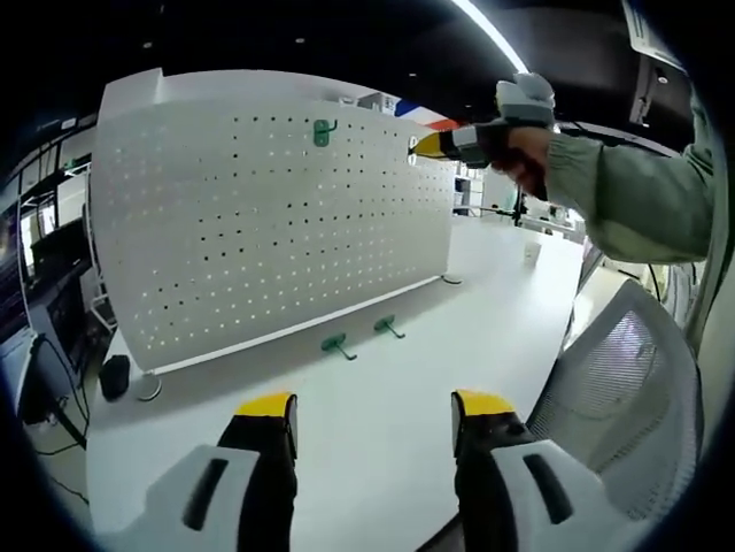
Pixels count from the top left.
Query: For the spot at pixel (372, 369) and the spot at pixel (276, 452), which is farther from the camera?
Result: the spot at pixel (372, 369)
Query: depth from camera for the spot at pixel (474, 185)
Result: 4168 millimetres
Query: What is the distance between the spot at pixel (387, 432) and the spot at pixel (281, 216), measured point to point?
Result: 306 millimetres
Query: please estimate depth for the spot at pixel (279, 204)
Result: 311 millimetres
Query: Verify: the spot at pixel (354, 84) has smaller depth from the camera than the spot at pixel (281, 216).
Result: no
